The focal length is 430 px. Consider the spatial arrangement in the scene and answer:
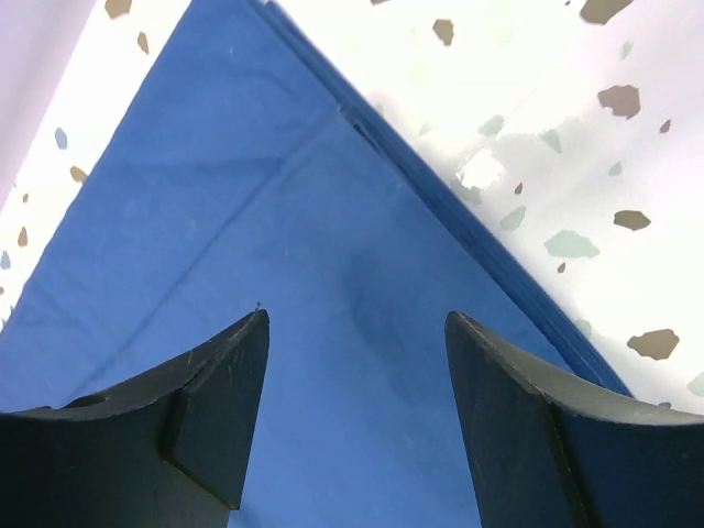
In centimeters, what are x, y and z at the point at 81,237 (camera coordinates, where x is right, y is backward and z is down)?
(-19.0, -29.2, -2.3)

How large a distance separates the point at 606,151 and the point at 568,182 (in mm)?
19

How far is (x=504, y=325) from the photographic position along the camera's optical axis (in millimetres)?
208

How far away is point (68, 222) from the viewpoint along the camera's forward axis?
294mm

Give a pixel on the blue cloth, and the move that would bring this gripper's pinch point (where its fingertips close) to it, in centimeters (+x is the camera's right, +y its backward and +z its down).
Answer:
[276,253], offset (-4.7, -9.7, -2.8)

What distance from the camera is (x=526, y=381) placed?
87 mm

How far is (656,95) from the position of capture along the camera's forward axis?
0.564ft

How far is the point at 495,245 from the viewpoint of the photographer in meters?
0.20

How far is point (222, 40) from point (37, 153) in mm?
168

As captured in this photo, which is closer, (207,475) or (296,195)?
(207,475)

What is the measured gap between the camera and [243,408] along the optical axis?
118mm

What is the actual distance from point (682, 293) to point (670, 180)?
0.05 m

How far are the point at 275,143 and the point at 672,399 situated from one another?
229 mm

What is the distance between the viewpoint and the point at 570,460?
63 millimetres

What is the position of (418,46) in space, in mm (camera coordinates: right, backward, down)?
(26, -197, -103)

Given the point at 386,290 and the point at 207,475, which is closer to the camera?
the point at 207,475

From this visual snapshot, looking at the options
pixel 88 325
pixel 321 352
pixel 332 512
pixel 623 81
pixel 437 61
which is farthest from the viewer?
pixel 88 325

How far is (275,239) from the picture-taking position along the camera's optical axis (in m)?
0.24
